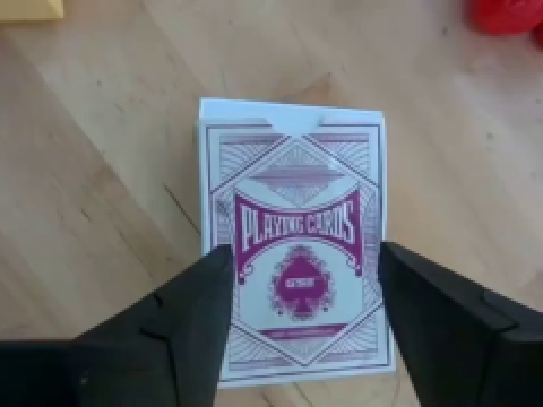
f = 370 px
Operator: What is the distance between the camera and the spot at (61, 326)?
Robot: roughly 13.6 cm
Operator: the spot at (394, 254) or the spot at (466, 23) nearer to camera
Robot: the spot at (394, 254)
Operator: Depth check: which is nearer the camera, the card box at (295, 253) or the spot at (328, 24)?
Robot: the card box at (295, 253)
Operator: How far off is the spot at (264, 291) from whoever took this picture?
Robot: roughly 12.6 cm
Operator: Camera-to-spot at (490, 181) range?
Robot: roughly 15.5 cm
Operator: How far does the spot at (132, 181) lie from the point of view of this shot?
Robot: roughly 14.0 cm
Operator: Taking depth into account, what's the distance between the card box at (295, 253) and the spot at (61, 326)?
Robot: roughly 9.0 cm
